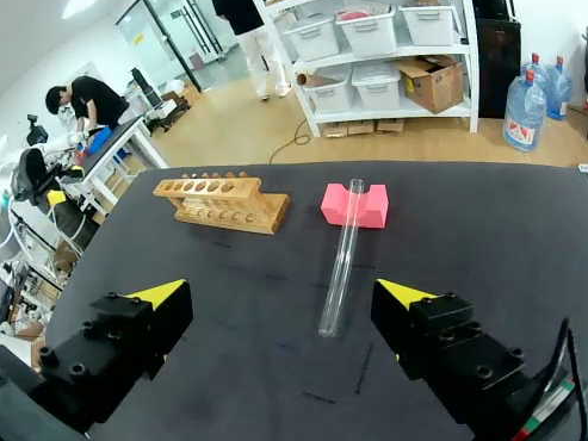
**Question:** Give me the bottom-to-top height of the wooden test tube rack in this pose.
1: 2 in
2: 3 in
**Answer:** 2

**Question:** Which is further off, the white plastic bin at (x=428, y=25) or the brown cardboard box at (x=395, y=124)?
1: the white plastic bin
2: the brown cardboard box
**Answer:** 2

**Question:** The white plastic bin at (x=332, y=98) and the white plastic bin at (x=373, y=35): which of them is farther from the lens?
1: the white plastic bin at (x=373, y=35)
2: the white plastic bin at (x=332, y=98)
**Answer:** 2

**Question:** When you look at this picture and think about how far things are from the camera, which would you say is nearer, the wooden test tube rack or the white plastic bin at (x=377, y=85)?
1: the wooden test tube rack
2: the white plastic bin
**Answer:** 1

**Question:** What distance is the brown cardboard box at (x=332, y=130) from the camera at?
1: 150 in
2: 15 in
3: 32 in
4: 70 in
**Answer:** 4

